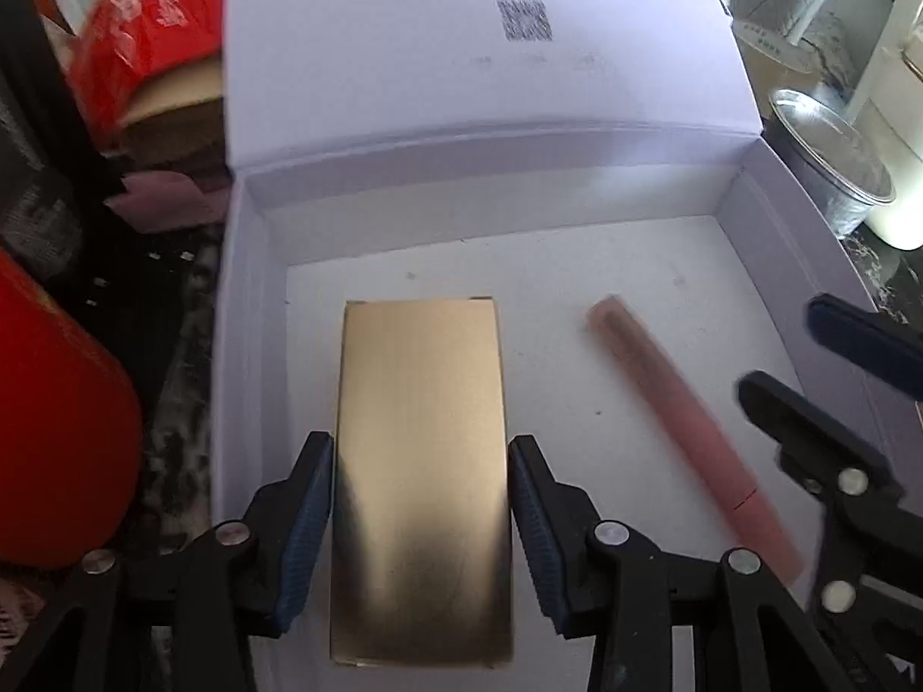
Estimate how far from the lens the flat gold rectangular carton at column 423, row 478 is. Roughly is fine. About 4 inches.
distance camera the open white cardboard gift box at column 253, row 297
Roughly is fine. About 5 inches.
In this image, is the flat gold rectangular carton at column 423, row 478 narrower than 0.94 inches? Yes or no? No.
